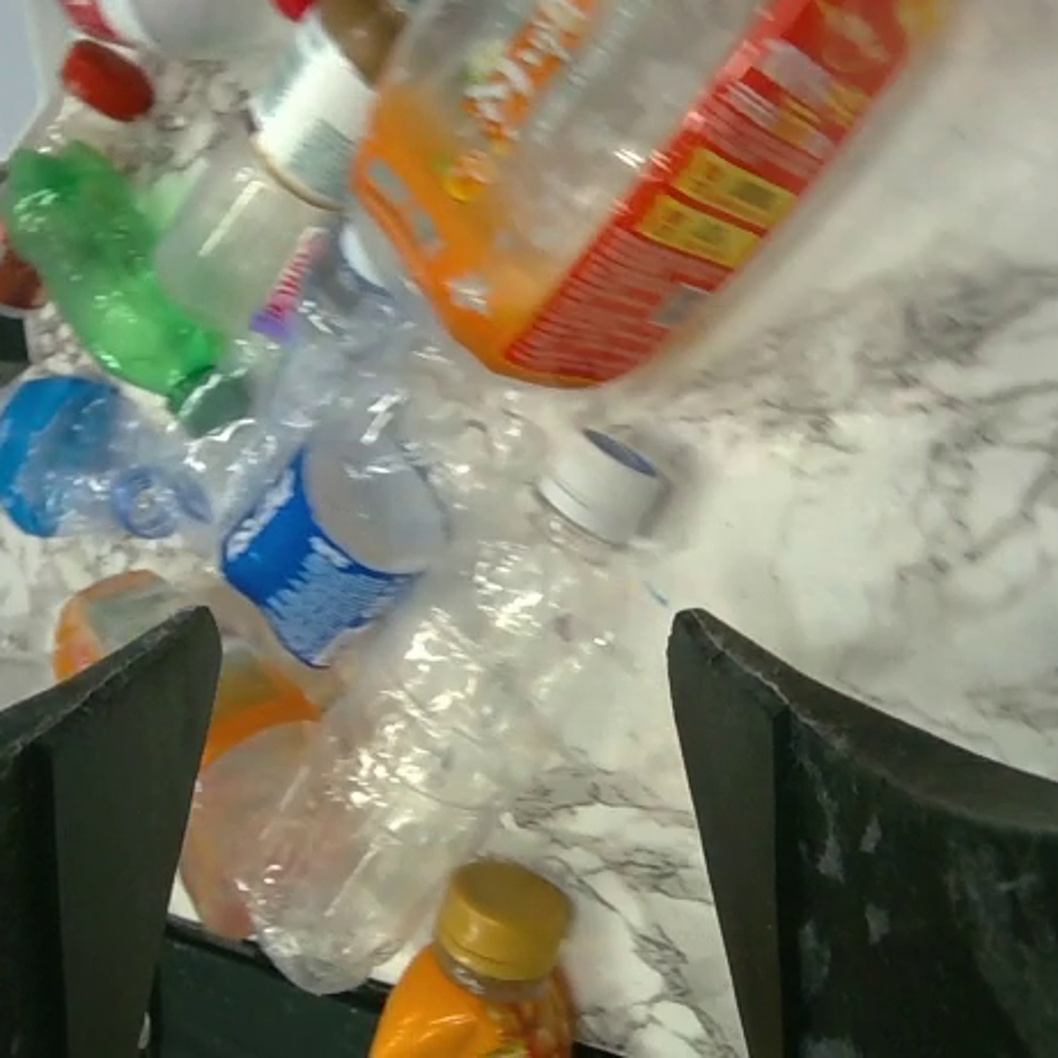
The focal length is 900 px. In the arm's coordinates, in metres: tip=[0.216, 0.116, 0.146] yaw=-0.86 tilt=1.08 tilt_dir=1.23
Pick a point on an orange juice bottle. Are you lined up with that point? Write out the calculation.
Orange juice bottle: pixel (597, 129)
Where the gripper would land if it went straight down: (785, 581)
Gap right in the image ~ -0.008 m
Gap up in the image ~ 0.104 m
Image right, in the arm's axes = (cos(yaw), sin(yaw)) = (cos(-0.86), sin(-0.86)) = (0.652, -0.758)
Image up, in the arm's axes = (-sin(yaw), cos(yaw)) = (0.758, 0.652)
Move = gap right * image right + gap up * image up = -0.008 * (0.652, -0.758) + 0.104 * (0.758, 0.652) = (0.074, 0.074) m
Target = tip + move = (0.216, 0.116) + (0.074, 0.074) = (0.290, 0.190) m
Distance to move = sqrt(0.074**2 + 0.074**2) = 0.105 m
Lined up (within 0.02 m)? 0.105 >= 0.02, so no
